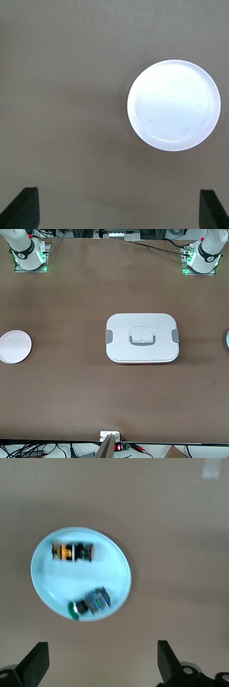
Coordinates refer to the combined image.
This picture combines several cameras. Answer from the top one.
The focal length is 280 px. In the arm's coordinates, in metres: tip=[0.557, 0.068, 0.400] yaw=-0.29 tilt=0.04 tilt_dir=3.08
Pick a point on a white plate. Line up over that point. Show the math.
White plate: pixel (173, 105)
Spot straight below the gripper: (140, 100)
Offset right in the image ≈ 0.066 m
Offset up in the image ≈ -0.009 m
Image right, in the arm's axes = (cos(yaw), sin(yaw)) = (cos(-0.29), sin(-0.29)) = (0.958, -0.286)
Image up, in the arm's axes = (-sin(yaw), cos(yaw)) = (0.286, 0.958)
Move = offset right × image right + offset up × image up = 0.066 × (0.958, -0.286) + (-0.009) × (0.286, 0.958) = (0.061, -0.027) m
New position = tip + move = (0.557, 0.068) + (0.061, -0.027) = (0.618, 0.041) m
Distance to move = √(0.061² + (-0.027)²) = 0.067 m
Lined up before the move (within 0.02 m)? 0.067 ≥ 0.02, so no
